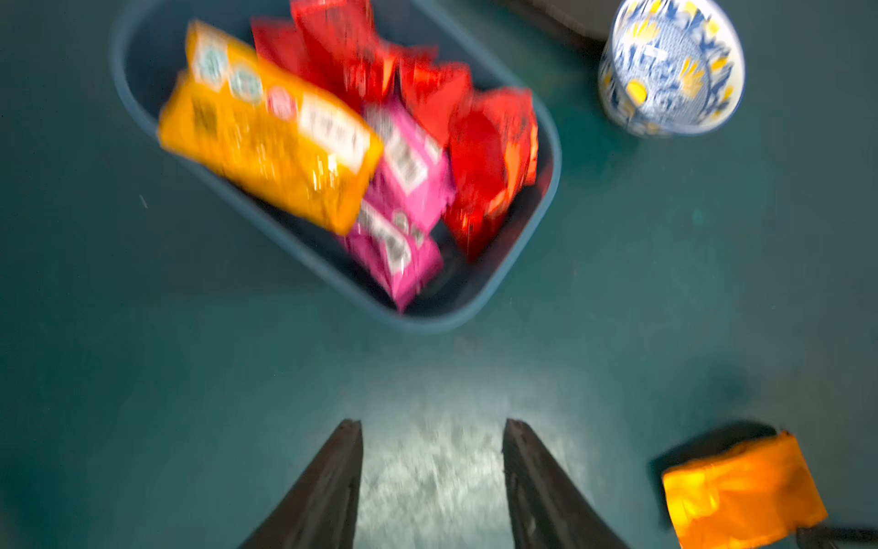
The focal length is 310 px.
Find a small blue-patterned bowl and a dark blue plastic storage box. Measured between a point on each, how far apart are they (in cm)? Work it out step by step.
Small blue-patterned bowl: pixel (672, 60), depth ~ 26.9 cm
Dark blue plastic storage box: pixel (147, 50), depth ~ 16.6 cm
Gap across the image ~ 37.0 cm
Depth gap = 26.9 - 16.6 = 10.3 cm
Distance = sqrt(gap across the image**2 + depth gap**2) = sqrt(37.0**2 + 10.3**2) = 38.4 cm
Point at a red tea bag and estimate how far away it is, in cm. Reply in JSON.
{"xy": [492, 147], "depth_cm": 15.5}
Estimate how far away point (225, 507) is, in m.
0.199
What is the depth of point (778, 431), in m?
0.272
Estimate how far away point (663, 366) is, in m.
0.261
